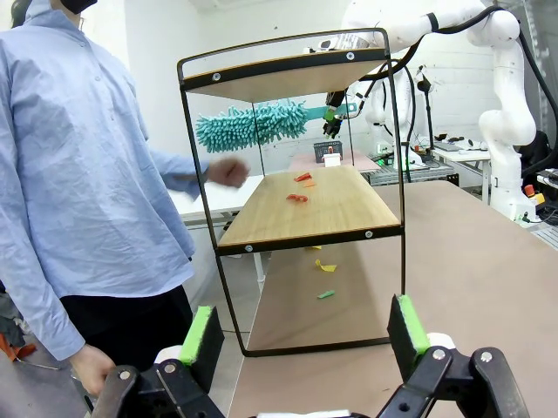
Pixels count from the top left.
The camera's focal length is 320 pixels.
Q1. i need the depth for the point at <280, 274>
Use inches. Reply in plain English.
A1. Measured from the camera, the point at <280, 274> is 23.2 inches away.

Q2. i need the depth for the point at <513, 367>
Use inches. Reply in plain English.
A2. Measured from the camera, the point at <513, 367> is 10.2 inches away.

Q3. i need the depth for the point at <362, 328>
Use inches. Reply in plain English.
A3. Measured from the camera, the point at <362, 328> is 15.8 inches away.

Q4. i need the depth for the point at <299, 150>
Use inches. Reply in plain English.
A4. Measured from the camera, the point at <299, 150> is 141.8 inches away.

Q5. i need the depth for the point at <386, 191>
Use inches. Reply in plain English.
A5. Measured from the camera, the point at <386, 191> is 39.9 inches away.

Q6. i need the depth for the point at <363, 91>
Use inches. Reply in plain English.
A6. Measured from the camera, the point at <363, 91> is 76.1 inches away.

